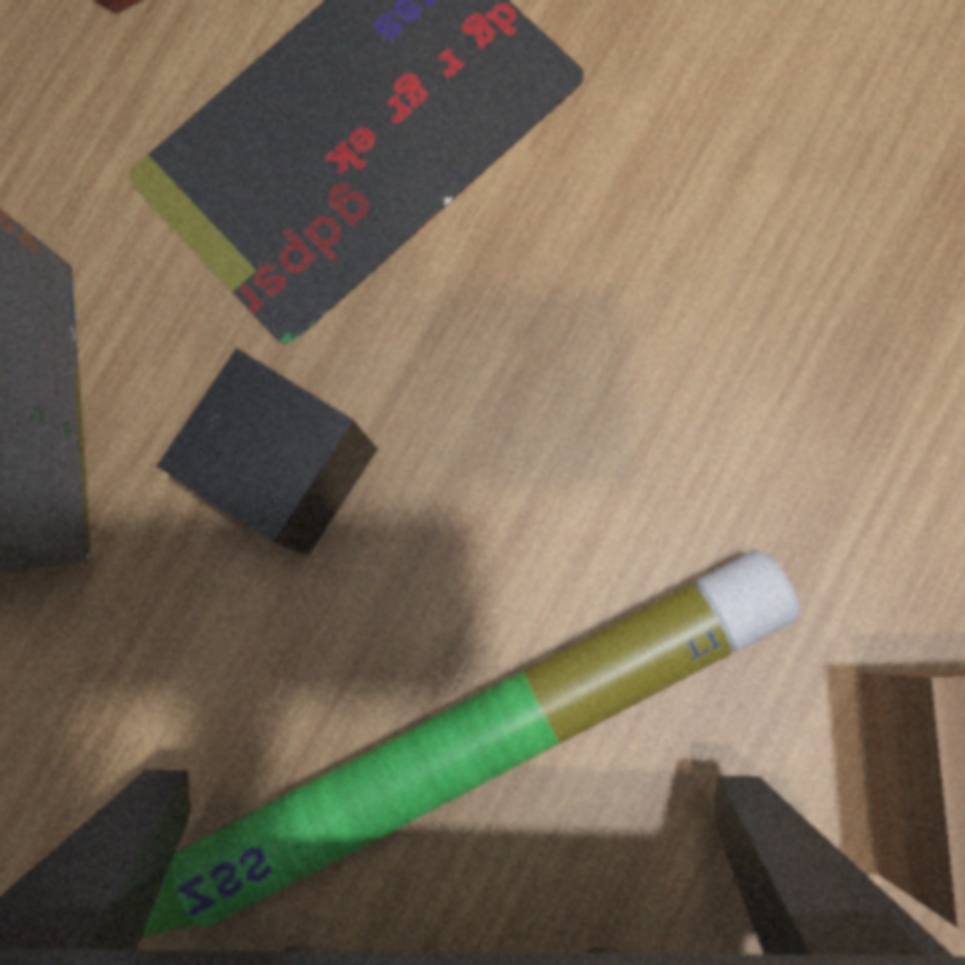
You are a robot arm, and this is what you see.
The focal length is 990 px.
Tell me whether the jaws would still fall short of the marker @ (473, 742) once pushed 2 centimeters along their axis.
no

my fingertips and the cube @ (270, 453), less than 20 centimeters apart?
yes

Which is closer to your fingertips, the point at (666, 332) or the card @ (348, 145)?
the point at (666, 332)

